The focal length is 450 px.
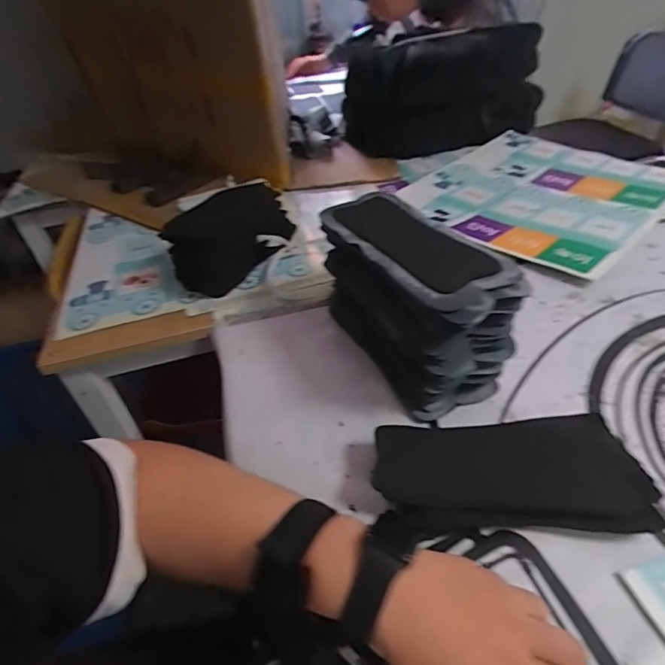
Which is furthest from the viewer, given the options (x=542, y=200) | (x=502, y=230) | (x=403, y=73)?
(x=403, y=73)

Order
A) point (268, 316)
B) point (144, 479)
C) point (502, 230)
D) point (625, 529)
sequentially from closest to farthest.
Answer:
point (144, 479)
point (625, 529)
point (268, 316)
point (502, 230)

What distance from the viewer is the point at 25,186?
1189 millimetres

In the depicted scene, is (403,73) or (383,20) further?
(383,20)

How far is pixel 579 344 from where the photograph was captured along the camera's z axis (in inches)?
20.10

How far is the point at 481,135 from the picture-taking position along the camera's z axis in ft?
3.246

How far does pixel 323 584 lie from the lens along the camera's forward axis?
26.4 centimetres

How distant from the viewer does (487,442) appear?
15.29 inches

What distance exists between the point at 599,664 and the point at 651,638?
0.041 metres

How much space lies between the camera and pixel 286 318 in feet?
1.950

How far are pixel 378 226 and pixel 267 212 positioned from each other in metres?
0.248

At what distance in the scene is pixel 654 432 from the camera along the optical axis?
41.8 centimetres

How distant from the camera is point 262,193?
0.689m

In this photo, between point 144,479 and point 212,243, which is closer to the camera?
point 144,479

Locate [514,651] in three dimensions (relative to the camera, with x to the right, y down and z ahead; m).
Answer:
(0.101, 0.178, 0.249)

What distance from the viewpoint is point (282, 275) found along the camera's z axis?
67.7 cm

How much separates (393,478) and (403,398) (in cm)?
11.9

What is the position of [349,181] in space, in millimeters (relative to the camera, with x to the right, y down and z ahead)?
(35, -312, 924)

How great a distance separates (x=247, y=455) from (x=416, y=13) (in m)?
1.200

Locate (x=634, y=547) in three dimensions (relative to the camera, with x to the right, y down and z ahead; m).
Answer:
(0.231, 0.164, 0.341)

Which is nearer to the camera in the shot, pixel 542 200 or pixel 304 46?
pixel 542 200

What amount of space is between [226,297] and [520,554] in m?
0.482

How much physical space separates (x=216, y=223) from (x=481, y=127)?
661 mm
